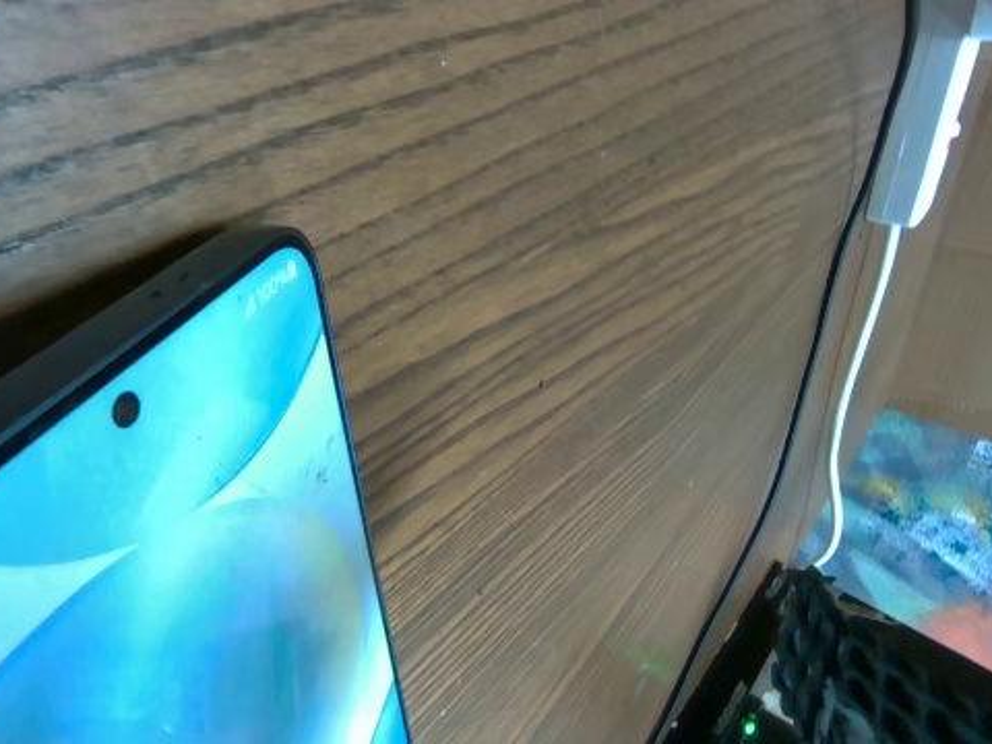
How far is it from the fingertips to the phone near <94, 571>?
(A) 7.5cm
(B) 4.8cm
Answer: B
